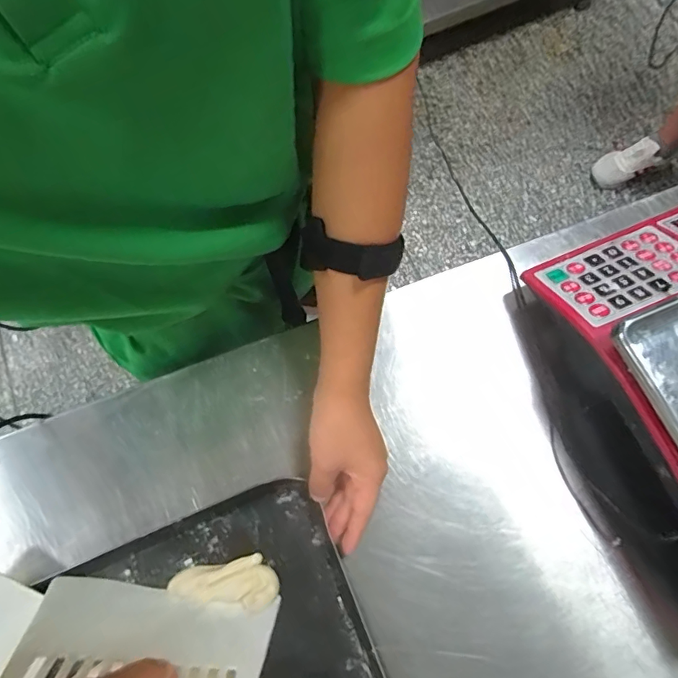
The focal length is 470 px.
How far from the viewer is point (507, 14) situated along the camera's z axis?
59.31 inches

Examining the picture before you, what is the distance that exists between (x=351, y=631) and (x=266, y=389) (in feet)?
0.68

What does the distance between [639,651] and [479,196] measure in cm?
120.0

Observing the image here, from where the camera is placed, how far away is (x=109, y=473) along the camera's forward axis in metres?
0.41

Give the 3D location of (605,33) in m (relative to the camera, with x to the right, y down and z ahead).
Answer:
(0.870, -1.000, 1.537)

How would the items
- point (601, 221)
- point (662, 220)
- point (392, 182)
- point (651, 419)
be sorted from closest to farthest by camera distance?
point (392, 182)
point (651, 419)
point (662, 220)
point (601, 221)

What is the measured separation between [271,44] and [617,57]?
1.71 m

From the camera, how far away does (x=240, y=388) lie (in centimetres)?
43.1

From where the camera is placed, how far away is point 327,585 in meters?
0.38

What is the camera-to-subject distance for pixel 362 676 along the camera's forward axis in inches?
14.25

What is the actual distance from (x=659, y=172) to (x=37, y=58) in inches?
64.14

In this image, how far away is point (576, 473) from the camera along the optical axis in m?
0.40

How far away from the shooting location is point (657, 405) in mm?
317

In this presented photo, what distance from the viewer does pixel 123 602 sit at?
1.180 feet

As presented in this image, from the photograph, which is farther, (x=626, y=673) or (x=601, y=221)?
(x=601, y=221)

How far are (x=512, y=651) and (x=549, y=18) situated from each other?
71.46 inches

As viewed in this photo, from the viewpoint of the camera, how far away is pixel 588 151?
54.36 inches

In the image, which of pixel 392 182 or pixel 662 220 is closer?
pixel 392 182

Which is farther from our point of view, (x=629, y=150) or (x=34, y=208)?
(x=629, y=150)

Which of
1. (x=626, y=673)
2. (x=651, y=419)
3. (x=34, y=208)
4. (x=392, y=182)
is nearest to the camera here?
(x=34, y=208)

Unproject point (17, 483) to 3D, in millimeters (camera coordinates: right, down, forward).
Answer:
(-285, 127, 415)

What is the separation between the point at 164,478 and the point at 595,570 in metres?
0.37

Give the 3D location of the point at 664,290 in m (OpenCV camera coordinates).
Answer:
(0.256, -0.038, 0.369)
